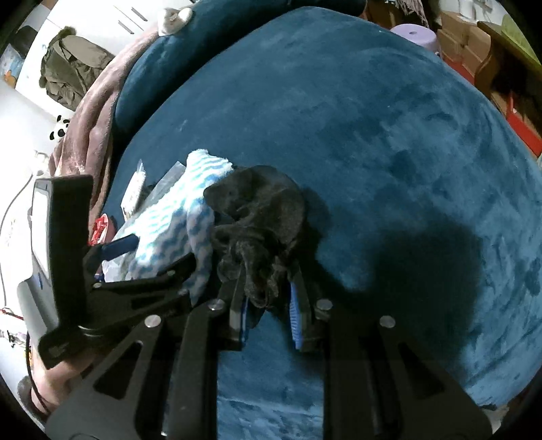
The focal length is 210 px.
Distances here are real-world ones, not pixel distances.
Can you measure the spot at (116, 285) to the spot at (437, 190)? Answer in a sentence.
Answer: Going straight from the spot at (116, 285) to the spot at (437, 190) covers 23.3 centimeters.
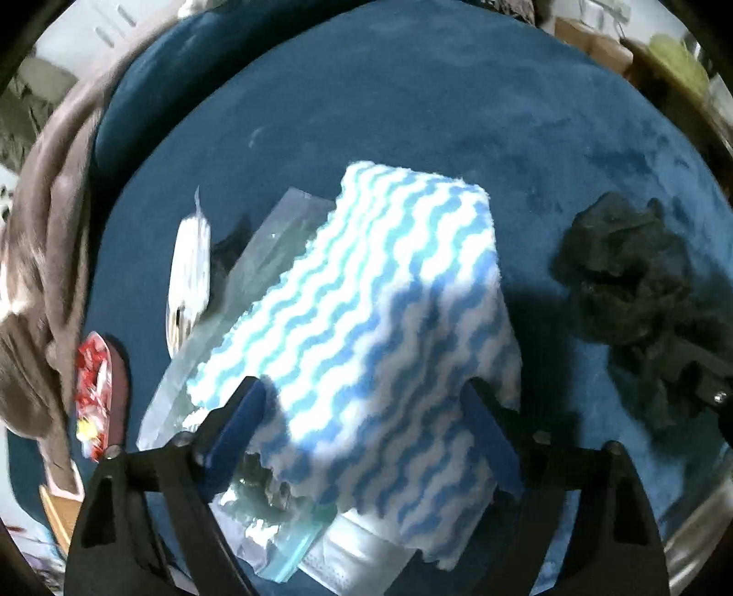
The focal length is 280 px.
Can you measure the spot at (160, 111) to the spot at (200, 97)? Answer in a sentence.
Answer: Going straight from the spot at (160, 111) to the spot at (200, 97) covers 7.3 centimeters.
